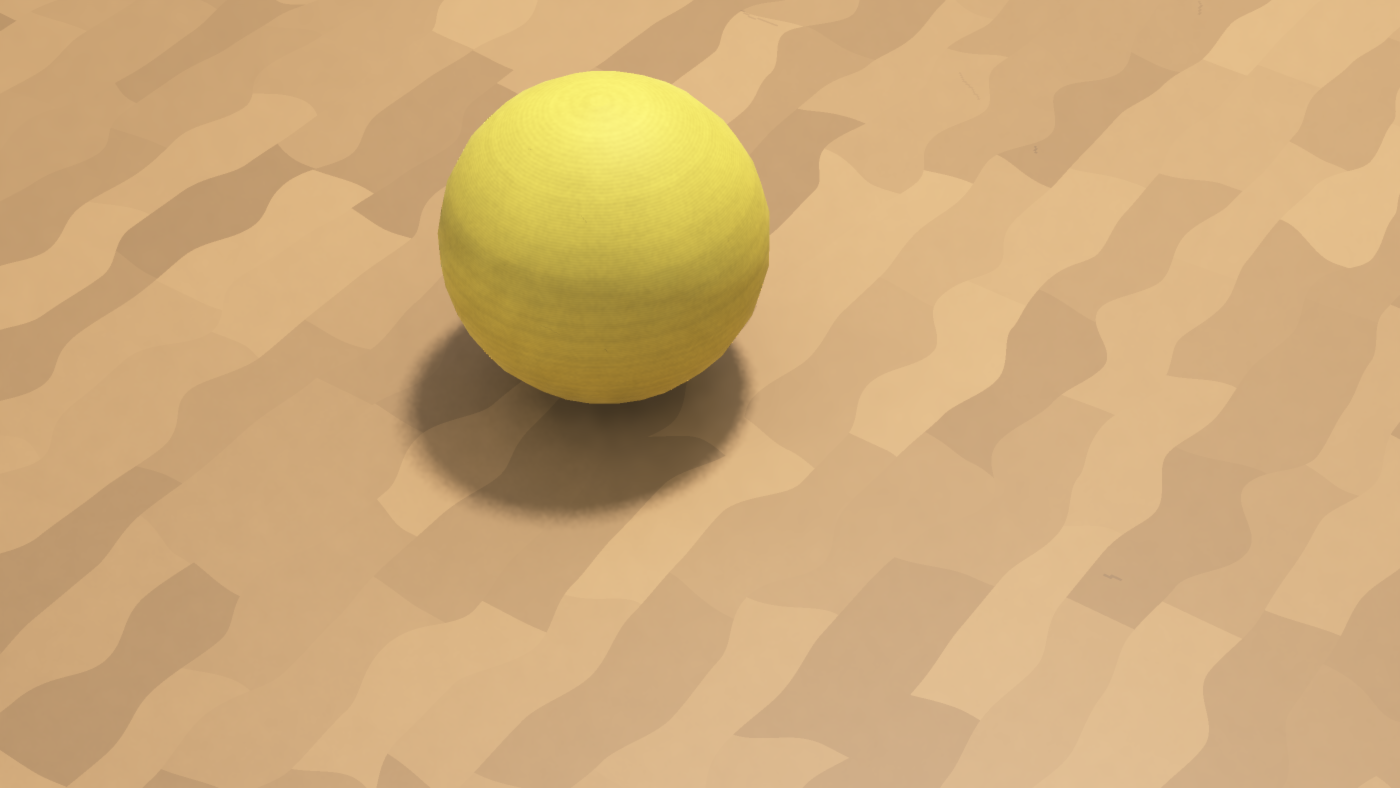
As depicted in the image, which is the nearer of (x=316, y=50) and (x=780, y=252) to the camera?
(x=780, y=252)

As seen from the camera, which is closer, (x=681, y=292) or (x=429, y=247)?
(x=681, y=292)

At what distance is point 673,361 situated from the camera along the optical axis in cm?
43.9

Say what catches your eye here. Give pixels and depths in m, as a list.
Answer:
- ball (604, 237): 0.424 m

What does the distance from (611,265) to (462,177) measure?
0.107 feet

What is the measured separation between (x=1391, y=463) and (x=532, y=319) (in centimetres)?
14.8

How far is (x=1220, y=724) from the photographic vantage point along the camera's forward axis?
407 millimetres

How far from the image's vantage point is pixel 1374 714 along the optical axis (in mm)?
408

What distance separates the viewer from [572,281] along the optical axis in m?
0.426

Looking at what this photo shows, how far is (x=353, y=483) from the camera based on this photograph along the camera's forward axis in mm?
449

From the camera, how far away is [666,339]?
43.4 centimetres

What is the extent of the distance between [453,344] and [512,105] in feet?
0.175

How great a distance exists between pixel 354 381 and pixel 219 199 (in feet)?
0.202

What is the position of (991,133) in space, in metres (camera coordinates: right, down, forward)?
(0.058, -0.051, 0.522)

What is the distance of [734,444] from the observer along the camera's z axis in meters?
0.455

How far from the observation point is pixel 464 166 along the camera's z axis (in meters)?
0.440

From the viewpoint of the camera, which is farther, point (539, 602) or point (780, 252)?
point (780, 252)

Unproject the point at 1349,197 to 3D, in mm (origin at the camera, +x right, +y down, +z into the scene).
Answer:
(124, -38, 505)
